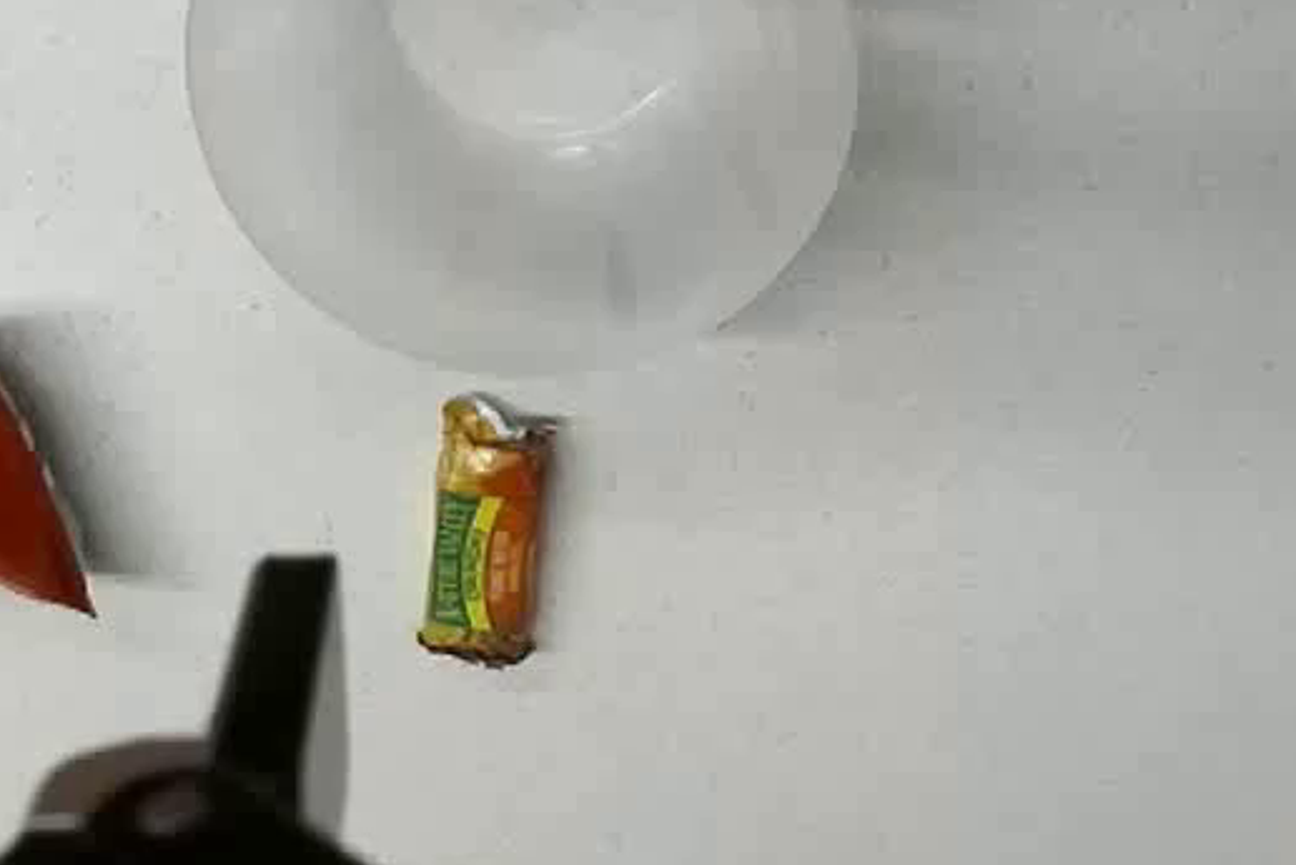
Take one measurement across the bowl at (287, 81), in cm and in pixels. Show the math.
Physical size ≈ 19.9 cm
Edge pixels: (186, 56), (861, 56)
Size in pixels = 861 - 186 = 675 px
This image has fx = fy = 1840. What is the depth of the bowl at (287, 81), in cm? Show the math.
Distance from the camera = focal length * physical size / size in pixels = 1840 * 19.9 / 675 = 54.2 cm
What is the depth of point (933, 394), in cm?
67.1
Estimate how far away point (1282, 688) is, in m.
0.723
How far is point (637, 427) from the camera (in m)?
0.692
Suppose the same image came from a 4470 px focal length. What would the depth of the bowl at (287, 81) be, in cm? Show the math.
Distance from the camera = focal length * physical size / size in pixels = 4470 * 19.9 / 675 = 131.8 cm
